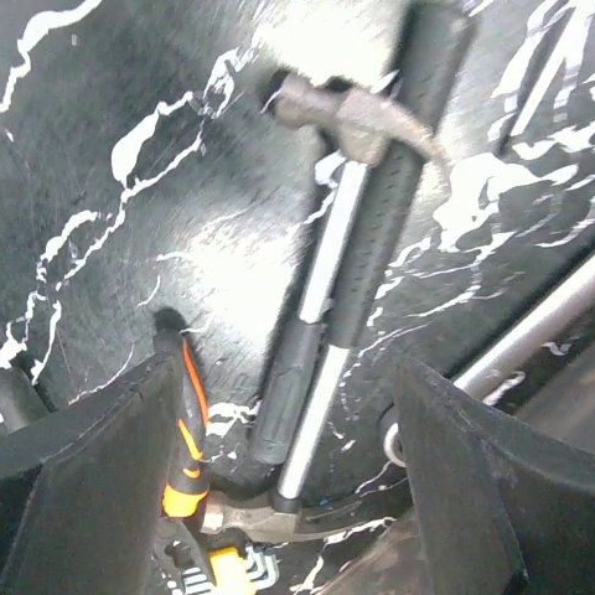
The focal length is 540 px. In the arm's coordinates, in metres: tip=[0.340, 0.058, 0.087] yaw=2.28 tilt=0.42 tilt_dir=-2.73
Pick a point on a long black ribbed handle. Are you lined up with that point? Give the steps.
Long black ribbed handle: pixel (386, 211)
Where the gripper would land: (264, 265)
Offset right in the image: about 0.043 m
Offset up in the image: about 0.025 m
Image right, in the arm's axes = (cos(yaw), sin(yaw)) = (cos(2.28), sin(2.28)) = (-0.651, 0.759)
Image up, in the arm's axes = (-sin(yaw), cos(yaw)) = (-0.759, -0.651)
Move = offset right * image right + offset up * image up = 0.043 * (-0.651, 0.759) + 0.025 * (-0.759, -0.651) = (-0.047, 0.016) m
Goal = tip + move = (0.340, 0.058) + (-0.047, 0.016) = (0.293, 0.074) m
Distance to move = sqrt((-0.047)^2 + 0.016^2) = 0.050 m
Lined up (within 0.02 m)? 0.050 >= 0.02, so no
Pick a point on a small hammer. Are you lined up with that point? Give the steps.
Small hammer: pixel (342, 114)
Where the gripper would land: (264, 265)
Offset right in the image: about 0.026 m
Offset up in the image: about 0.059 m
Image right, in the arm's axes = (cos(yaw), sin(yaw)) = (cos(2.28), sin(2.28)) = (-0.651, 0.759)
Image up, in the arm's axes = (-sin(yaw), cos(yaw)) = (-0.759, -0.651)
Move = offset right * image right + offset up * image up = 0.026 * (-0.651, 0.759) + 0.059 * (-0.759, -0.651) = (-0.062, -0.019) m
Goal = tip + move = (0.340, 0.058) + (-0.062, -0.019) = (0.278, 0.039) m
Distance to move = sqrt((-0.062)^2 + (-0.019)^2) = 0.065 m
Lined up (within 0.02 m)? 0.065 >= 0.02, so no
